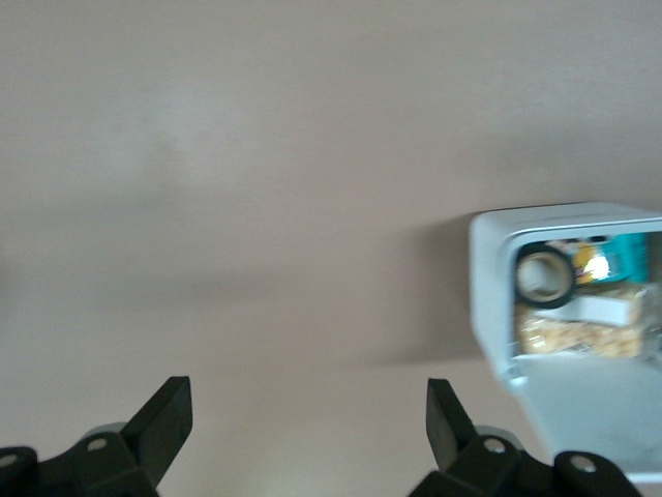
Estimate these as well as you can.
Depth order question: does pixel x=320, y=293 come after pixel x=412, y=28 going away from the camera? Answer yes or no.
Yes
At what distance from the camera does pixel x=401, y=269 appear?
The scene depth at pixel x=401, y=269 is 17.6in.
Could you estimate how far pixel x=537, y=192 is from the camera?
Pixel x=537, y=192 sits 16.2in from the camera.
camera to pixel x=85, y=57 distance pls
Measured from the camera, pixel x=85, y=57 is 16.3in away.
Looking at this photo, what's the depth of pixel x=324, y=193?
Measured from the camera, pixel x=324, y=193 is 17.0in away.
Give the depth of pixel x=184, y=292 relative to the camera.
Pixel x=184, y=292 is at a depth of 18.9in.
